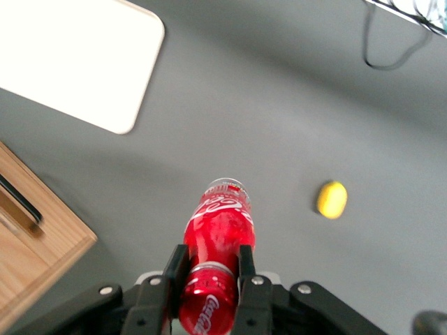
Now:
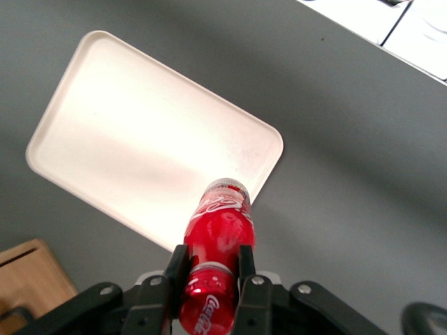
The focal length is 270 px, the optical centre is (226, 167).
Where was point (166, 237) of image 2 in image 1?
[88, 116]
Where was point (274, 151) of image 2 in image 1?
[158, 34]
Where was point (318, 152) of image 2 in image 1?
[193, 30]
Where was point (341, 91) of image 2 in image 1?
out of view
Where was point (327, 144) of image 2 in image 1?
[199, 22]
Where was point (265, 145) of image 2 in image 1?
[150, 29]
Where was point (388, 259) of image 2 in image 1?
[260, 110]
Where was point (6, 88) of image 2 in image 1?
out of view
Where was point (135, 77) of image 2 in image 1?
out of view
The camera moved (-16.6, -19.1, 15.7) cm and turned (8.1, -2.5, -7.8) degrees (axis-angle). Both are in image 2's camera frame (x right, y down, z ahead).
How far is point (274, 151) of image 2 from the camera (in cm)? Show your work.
Same point in image 1: (158, 34)
Lens distortion: small
Corrected for the turn = (158, 34) rotated by (-8.1, 2.5, 7.8) degrees = (189, 73)
Parallax in x = 189 - 274 = -85 px
Pixels from centre = 189 - 226 = -37 px
Depth = (focal length × move right - pixels from centre × move ahead) / parallax = (270 × (-16.6) - (-37) × 15.7) / (-85) = (-4482 - (-580.9)) / (-85) = -3901.1 / (-85) = 45.9 cm
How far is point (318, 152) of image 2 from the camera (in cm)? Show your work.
Same point in image 1: (193, 30)
Lens distortion: small
Corrected for the turn = (193, 30) rotated by (-8.1, 2.5, 7.8) degrees = (222, 73)
Parallax in x = 222 - 318 = -96 px
Pixels from centre = 222 - 226 = -4 px
Depth = (focal length × move right - pixels from centre × move ahead) / parallax = (270 × (-16.6) - (-4) × 15.7) / (-96) = (-4482 - (-62.8)) / (-96) = -4419.2 / (-96) = 46.0 cm
